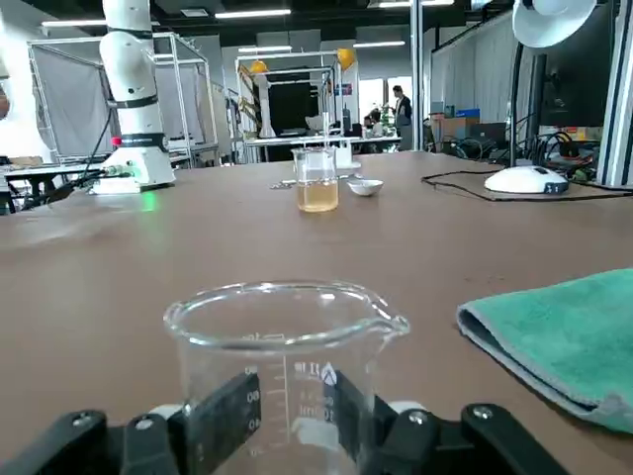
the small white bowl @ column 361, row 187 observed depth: 723 mm
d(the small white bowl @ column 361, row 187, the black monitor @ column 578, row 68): 920 mm
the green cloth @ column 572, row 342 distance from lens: 204 mm
